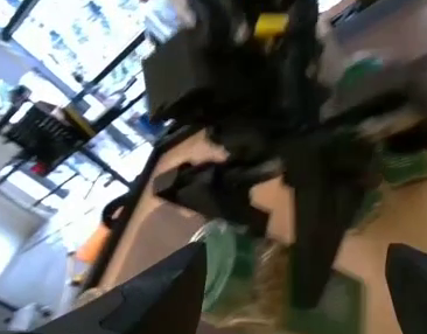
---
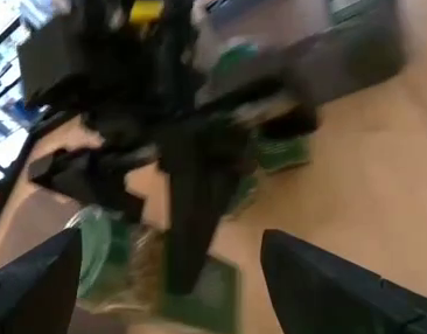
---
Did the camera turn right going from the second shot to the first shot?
no
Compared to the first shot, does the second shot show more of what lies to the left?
no
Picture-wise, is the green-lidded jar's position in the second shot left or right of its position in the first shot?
left
